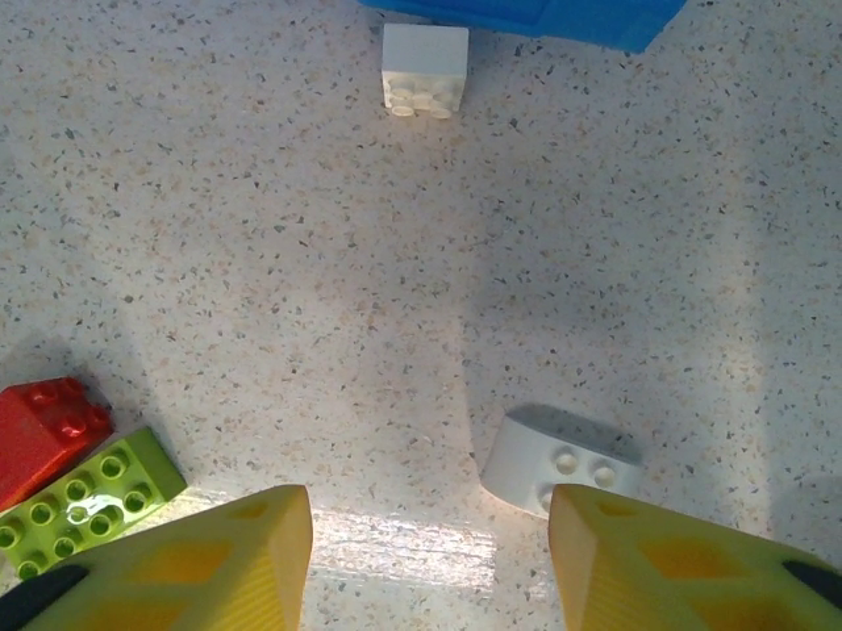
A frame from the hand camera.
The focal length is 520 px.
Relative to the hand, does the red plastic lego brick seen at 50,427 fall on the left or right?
Left
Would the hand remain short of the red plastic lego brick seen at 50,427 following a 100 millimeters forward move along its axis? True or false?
False
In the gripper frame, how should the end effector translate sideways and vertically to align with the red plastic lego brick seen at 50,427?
139 millimeters left, 46 millimeters down
